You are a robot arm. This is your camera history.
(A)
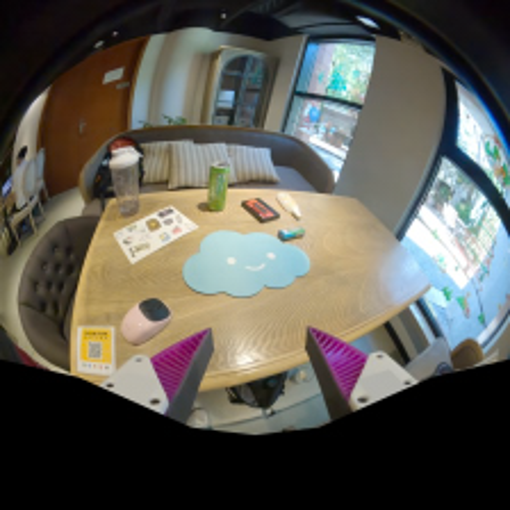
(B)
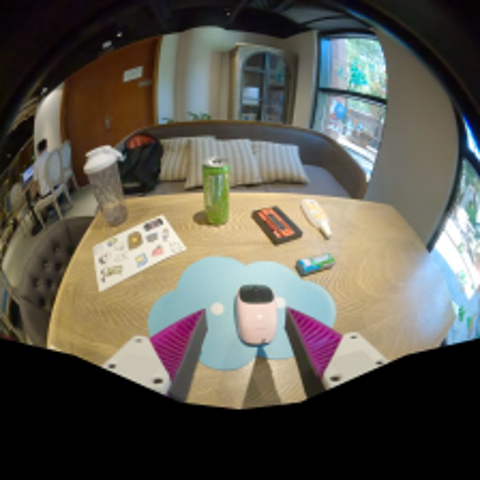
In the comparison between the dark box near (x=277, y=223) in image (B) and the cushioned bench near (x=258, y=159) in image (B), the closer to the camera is the dark box.
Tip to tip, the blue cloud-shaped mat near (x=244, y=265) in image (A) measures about 30 centimetres.
